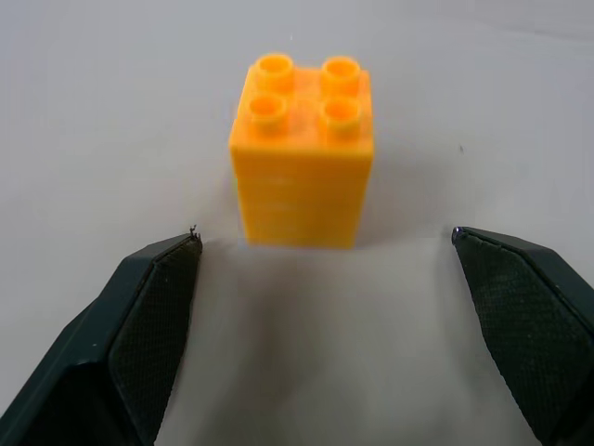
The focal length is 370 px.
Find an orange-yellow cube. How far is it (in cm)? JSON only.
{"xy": [302, 137], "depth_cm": 7.5}
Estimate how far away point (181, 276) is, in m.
0.083
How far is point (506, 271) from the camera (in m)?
0.076
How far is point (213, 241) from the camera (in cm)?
10.3
